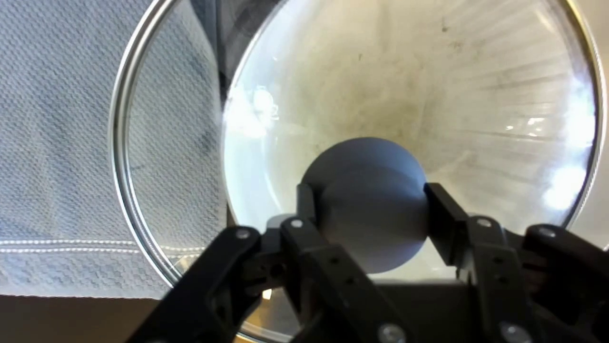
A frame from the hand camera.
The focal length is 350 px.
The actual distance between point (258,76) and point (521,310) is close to two hundred twenty-five millimetres.
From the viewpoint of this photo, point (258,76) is two hundred fifty-nine millimetres away.
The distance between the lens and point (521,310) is seventy-six millimetres.
